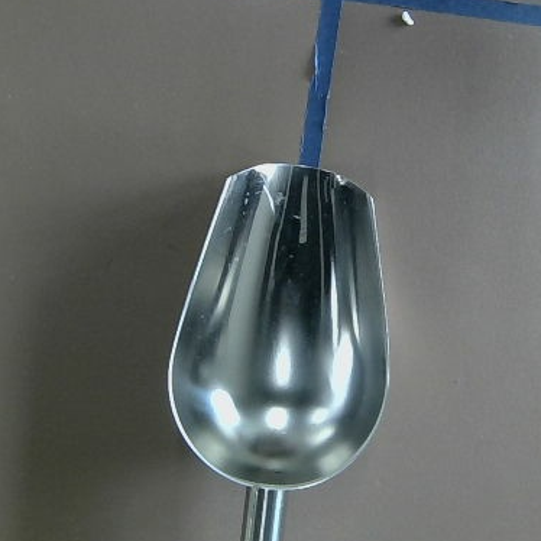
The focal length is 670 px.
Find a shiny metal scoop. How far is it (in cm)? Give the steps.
Position in the image: (281, 347)
Edge pixels: (279, 164), (279, 488)
Size in pixels = 488 - 164 = 324 px
True size ≈ 14.8 cm
Depth = focal length * true size / size in pixels = 670 * 14.8 / 324 = 30.6 cm
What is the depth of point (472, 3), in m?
0.330
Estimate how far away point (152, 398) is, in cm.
33.6
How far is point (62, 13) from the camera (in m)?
0.331
